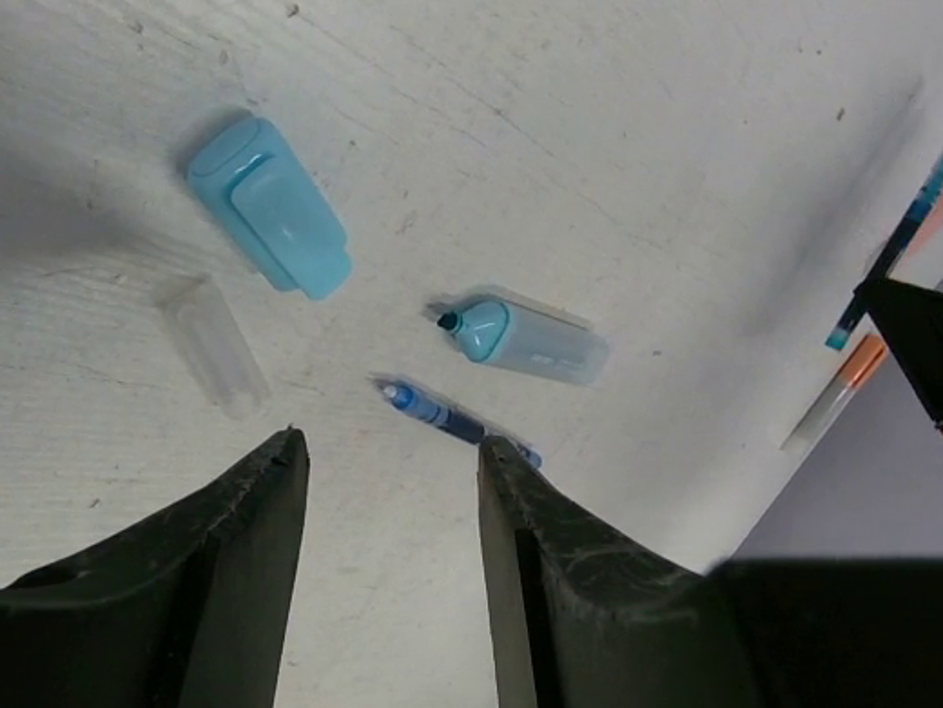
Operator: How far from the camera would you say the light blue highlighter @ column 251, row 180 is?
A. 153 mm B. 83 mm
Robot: A. 153 mm
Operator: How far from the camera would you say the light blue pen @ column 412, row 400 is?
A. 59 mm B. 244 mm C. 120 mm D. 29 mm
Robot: B. 244 mm
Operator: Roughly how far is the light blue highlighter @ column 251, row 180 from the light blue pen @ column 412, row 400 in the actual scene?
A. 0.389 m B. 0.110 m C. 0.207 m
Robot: B. 0.110 m
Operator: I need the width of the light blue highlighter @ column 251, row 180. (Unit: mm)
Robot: 22 mm
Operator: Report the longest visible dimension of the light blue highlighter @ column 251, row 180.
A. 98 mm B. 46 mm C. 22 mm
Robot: B. 46 mm
